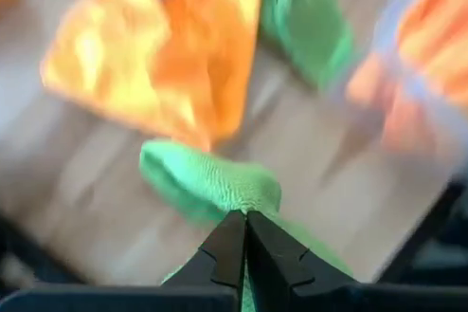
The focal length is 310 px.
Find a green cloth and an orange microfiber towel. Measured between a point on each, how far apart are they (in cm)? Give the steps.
Green cloth: pixel (304, 24), depth ≈ 31.9 cm
Orange microfiber towel: pixel (148, 61), depth ≈ 29.2 cm
Difference across the image ≈ 16.4 cm
Depth difference = 31.9 - 29.2 = 2.7 cm
Distance = sqrt(difference across the image^2 + depth difference^2) = sqrt(16.4^2 + 2.7^2) = 16.6 cm
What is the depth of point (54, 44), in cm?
32.2
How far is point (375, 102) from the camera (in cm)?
32.8
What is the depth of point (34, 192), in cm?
32.3
